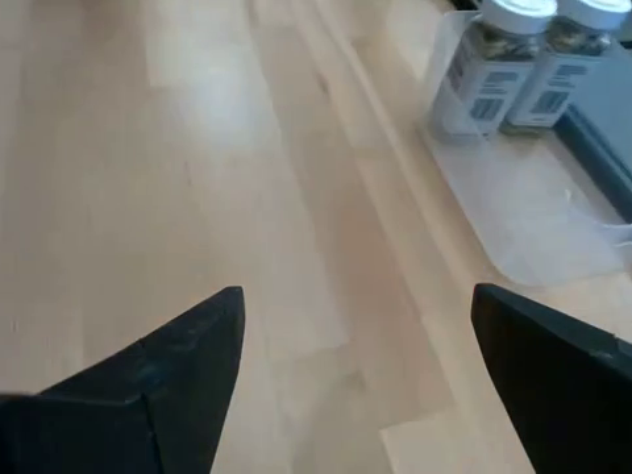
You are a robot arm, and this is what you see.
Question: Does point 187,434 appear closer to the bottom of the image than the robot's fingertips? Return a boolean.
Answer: true

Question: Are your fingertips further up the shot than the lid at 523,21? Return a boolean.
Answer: false

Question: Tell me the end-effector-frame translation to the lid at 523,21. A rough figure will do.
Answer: right 0.12m / up 0.09m / forward 0.19m

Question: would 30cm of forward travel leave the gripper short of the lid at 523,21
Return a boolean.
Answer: false

